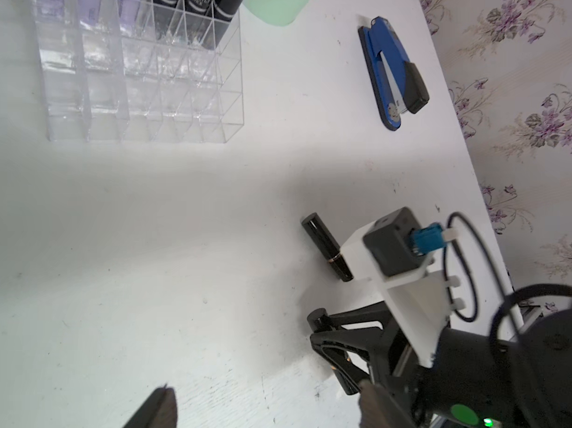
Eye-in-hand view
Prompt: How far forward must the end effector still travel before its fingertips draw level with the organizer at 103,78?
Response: It's 0.216 m.

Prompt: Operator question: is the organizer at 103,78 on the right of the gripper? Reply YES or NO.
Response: NO.

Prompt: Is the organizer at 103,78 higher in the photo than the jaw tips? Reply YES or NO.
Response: YES.

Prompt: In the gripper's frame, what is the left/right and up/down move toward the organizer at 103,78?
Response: It's 0.135 m left and 0.071 m up.

